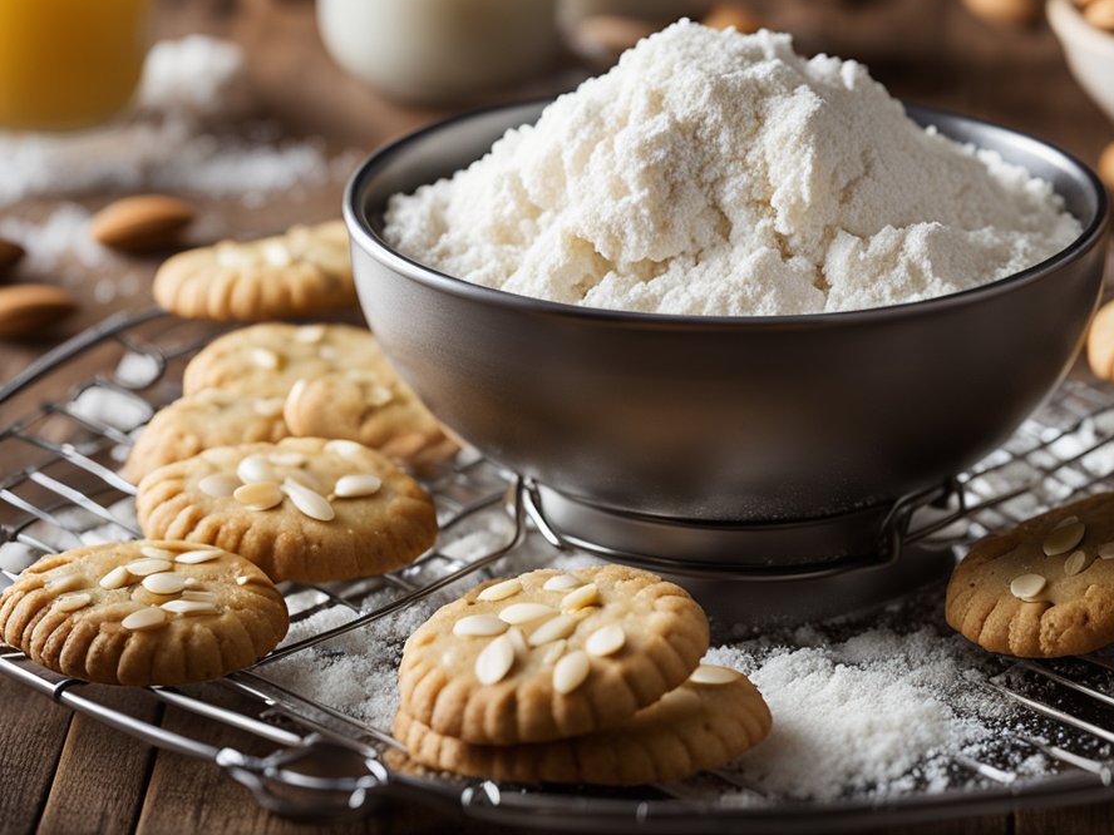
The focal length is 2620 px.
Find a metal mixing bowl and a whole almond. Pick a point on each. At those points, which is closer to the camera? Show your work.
Metal mixing bowl: pixel (723, 371), depth ≈ 47.8 cm
Whole almond: pixel (141, 222), depth ≈ 66.5 cm
Compare the depths: 47.8 < 66.5
Closer to the camera: metal mixing bowl
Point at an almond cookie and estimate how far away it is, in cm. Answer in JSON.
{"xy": [619, 747], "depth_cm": 45.7}
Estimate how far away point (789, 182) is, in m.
0.499
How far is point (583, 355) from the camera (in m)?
0.480
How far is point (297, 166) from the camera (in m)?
0.728
